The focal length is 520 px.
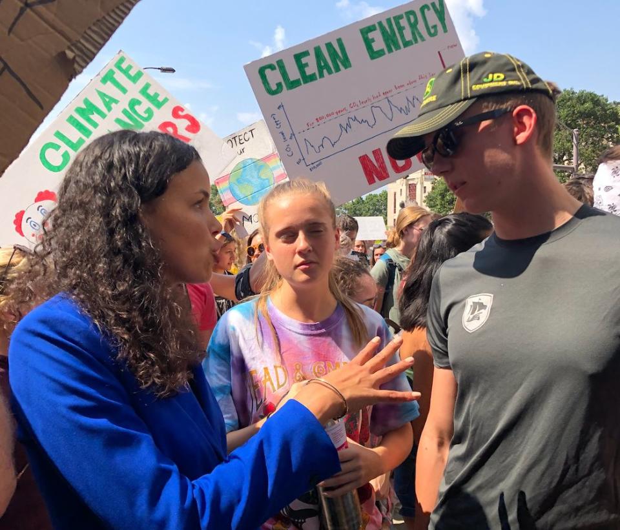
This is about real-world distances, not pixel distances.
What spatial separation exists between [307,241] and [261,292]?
399 millimetres

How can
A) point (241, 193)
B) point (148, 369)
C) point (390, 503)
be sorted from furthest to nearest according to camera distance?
1. point (241, 193)
2. point (390, 503)
3. point (148, 369)

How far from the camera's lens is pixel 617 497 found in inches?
53.3

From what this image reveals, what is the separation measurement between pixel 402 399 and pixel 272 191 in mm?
1207

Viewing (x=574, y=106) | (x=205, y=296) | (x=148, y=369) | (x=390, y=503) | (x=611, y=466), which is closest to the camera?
(x=148, y=369)

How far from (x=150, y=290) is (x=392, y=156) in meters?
0.99

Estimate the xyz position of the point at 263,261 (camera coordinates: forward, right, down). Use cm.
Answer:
(321, -28, -2)

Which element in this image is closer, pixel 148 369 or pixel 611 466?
pixel 148 369

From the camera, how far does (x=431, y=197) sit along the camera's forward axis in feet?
174

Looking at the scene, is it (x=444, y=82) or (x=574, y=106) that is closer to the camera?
(x=444, y=82)

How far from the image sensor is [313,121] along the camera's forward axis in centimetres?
364

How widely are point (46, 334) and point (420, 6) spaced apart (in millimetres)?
3621

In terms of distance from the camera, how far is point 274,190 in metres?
2.28

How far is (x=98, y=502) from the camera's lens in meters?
0.97

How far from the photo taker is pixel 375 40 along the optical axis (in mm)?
3719

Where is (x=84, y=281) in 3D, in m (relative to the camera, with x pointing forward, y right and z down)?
(1.15, -0.50, 0.04)

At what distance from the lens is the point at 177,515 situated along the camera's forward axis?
3.22 feet

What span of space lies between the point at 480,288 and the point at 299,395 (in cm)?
70

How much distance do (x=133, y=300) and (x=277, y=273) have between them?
1191mm

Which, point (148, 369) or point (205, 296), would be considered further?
point (205, 296)

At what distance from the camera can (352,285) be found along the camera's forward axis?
3131 mm

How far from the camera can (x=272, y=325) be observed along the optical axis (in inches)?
81.8

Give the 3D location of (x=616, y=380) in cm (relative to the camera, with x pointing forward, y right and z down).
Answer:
(131, 77, 29)
